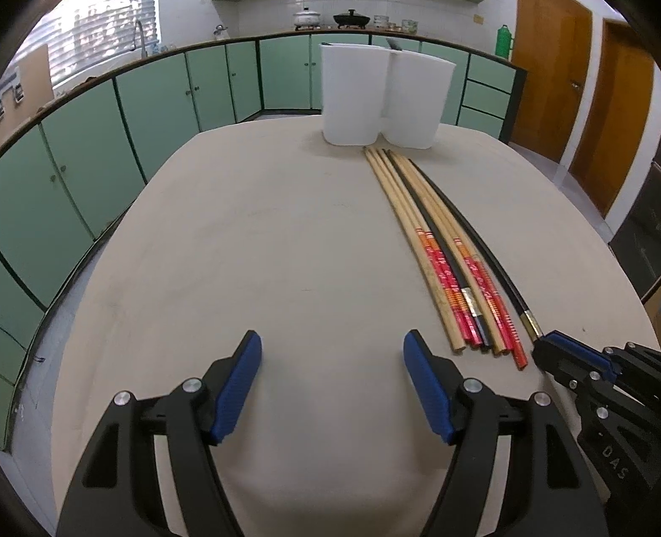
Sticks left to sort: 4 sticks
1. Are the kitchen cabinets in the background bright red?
No, the cabinets are pale green.
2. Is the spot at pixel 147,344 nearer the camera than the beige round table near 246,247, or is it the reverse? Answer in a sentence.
The spot at pixel 147,344 is closer.
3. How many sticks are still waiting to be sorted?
There are 4 sticks left to sort.
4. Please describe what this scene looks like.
A pale tabletop holds a row of chopstick-like sticks, some plain wood with red patterned ends and some black, with two white containers behind them. Black gripper fingers with blue pads reach in from the bottom and right edges. A kitchen with counters, cookware and wooden doors fills the background.
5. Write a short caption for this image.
Robot grippers poised over a table with chopsticks and two white containers in a kitchen.
